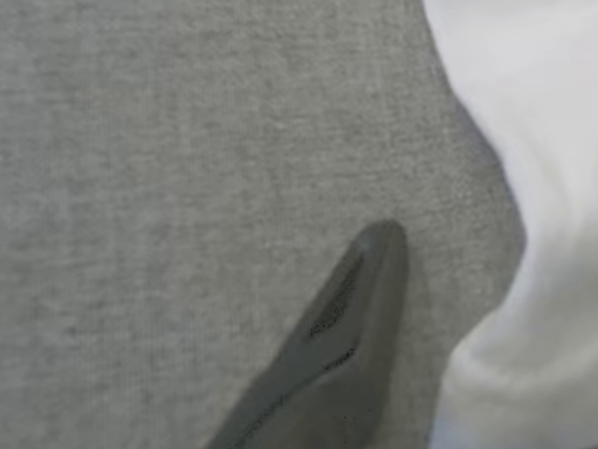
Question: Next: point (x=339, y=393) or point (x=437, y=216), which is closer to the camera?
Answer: Point (x=339, y=393)

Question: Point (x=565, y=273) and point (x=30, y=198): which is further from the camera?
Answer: Point (x=30, y=198)

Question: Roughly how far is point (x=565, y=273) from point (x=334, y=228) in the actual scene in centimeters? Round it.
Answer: 3 centimetres

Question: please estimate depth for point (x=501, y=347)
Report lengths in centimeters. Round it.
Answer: 9 centimetres

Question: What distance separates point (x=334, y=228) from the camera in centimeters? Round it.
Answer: 10 centimetres

